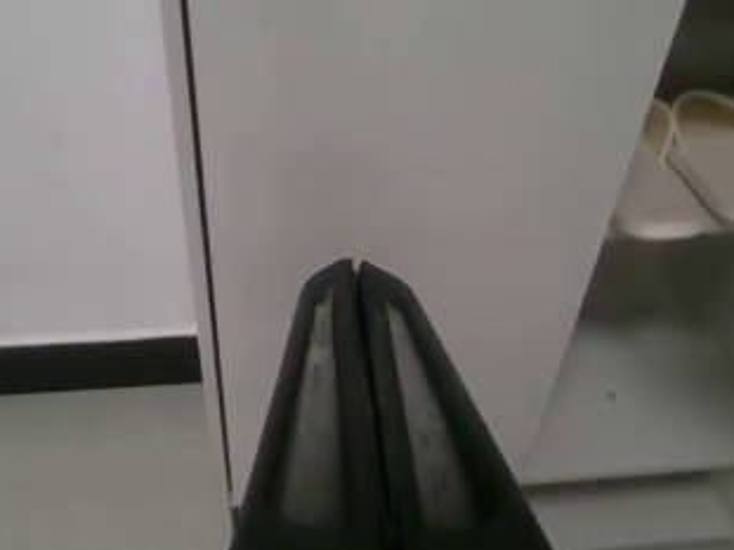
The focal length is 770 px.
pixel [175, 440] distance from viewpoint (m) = 0.818
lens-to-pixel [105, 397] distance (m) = 0.844
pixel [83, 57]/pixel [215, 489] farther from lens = pixel [215, 489]
